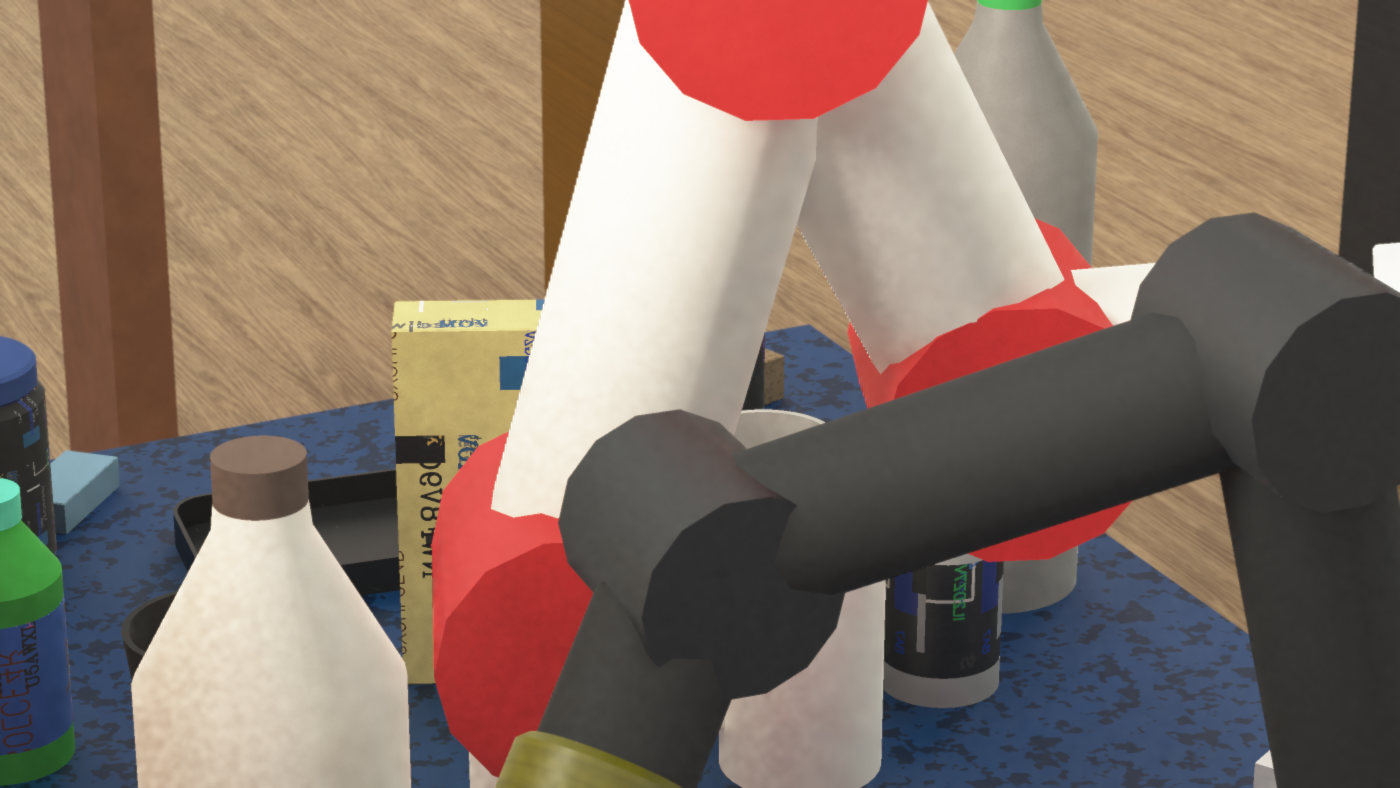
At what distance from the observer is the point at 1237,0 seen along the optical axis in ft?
16.880

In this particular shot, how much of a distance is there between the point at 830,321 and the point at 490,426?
93.72 inches

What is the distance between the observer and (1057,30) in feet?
16.402

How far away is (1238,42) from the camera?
4946mm

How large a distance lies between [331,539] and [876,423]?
782 mm

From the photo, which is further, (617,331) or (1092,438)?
(617,331)

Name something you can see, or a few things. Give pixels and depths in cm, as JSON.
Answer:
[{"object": "block", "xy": [81, 486], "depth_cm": 177.9}]

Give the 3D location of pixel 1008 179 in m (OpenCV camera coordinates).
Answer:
(0.112, -0.078, 1.261)

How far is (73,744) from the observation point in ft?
5.085

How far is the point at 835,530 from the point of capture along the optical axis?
1009 mm

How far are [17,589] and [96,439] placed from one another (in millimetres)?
1877

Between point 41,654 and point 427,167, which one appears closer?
point 41,654

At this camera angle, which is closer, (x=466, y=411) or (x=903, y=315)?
(x=903, y=315)

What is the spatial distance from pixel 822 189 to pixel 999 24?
0.404 meters

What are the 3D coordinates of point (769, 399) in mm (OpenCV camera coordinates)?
(39, 3, 1926)

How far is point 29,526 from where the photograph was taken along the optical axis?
1701mm

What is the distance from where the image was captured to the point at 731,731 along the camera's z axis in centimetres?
152.1

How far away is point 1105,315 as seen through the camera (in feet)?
4.221
